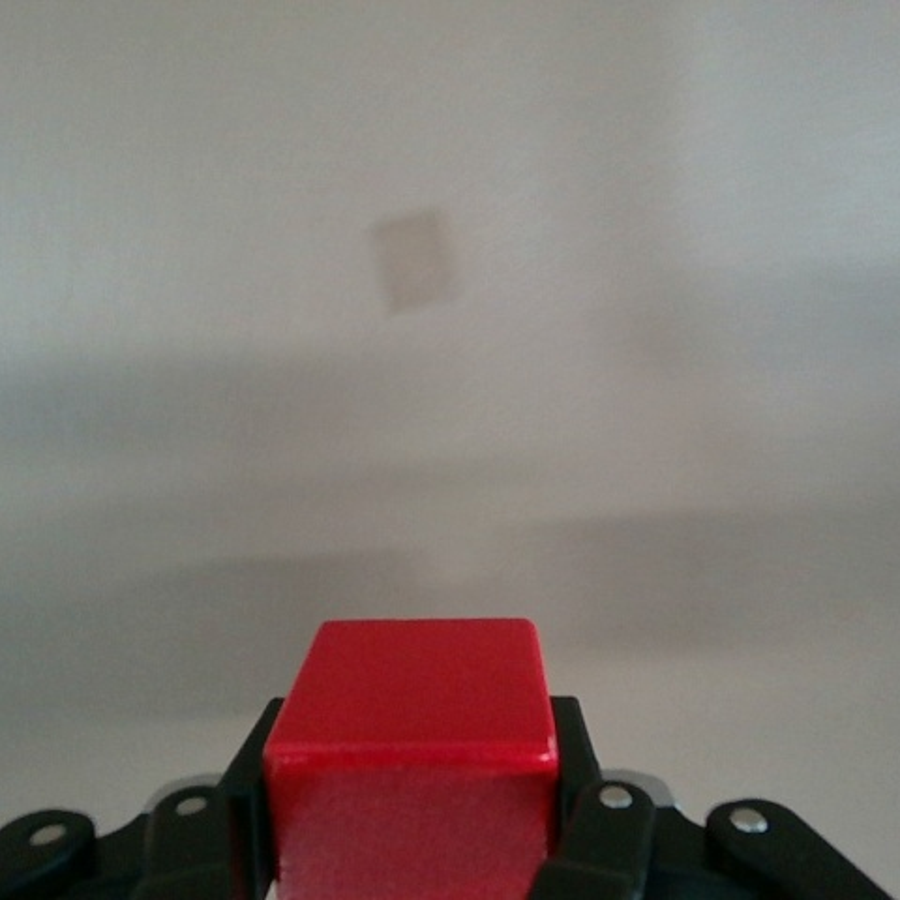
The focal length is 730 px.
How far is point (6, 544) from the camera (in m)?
0.238
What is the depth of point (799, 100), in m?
0.224
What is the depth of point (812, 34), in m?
0.220
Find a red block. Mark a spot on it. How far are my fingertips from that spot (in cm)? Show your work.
Where the fingertips would meet: pixel (425, 733), depth ≈ 16.4 cm
Red block: pixel (413, 741), depth ≈ 11.9 cm
Forward = object depth - fingertip depth = 11.9 - 16.4 = -4.5 cm
Right of the fingertips ≈ 0.1 cm
Down from the fingertips ≈ -1.6 cm
Total distance = √(forward² + right² + down²) = √((-4.5)² + 0.1² + (-1.6)²) = 4.8 cm
